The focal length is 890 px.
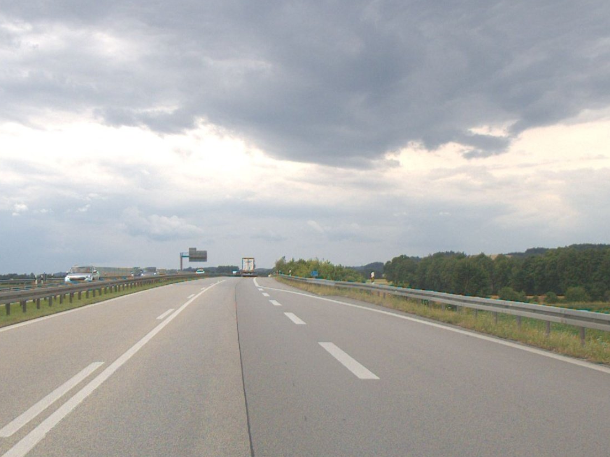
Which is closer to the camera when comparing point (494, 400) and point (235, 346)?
point (494, 400)

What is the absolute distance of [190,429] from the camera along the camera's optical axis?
8.27m

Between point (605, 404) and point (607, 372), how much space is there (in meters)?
3.41

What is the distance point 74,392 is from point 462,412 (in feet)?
15.0

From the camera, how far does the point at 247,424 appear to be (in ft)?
28.0

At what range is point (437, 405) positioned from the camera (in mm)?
10062

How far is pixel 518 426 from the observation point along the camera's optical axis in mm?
8759

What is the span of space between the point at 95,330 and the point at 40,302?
9.45 meters

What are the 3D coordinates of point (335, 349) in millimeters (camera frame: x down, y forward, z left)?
(2165, 16759, -566)

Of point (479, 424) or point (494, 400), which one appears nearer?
point (479, 424)

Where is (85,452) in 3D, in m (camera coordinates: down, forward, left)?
(1.74, 7.14, 1.79)

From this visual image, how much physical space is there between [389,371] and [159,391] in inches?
157

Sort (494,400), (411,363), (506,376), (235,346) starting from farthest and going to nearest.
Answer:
(235,346), (411,363), (506,376), (494,400)

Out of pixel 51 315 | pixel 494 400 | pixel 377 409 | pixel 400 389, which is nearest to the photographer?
pixel 377 409

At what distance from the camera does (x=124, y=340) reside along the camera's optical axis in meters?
18.0

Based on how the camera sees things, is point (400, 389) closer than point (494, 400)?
No

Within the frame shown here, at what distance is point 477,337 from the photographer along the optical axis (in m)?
19.9

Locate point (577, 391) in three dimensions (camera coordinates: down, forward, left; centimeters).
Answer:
(197, 1142, -342)

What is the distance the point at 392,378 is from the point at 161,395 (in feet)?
11.4

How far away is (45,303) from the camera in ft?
103

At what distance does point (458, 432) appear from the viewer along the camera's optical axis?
833 centimetres

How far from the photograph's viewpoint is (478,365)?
47.0 ft

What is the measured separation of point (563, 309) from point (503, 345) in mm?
1519
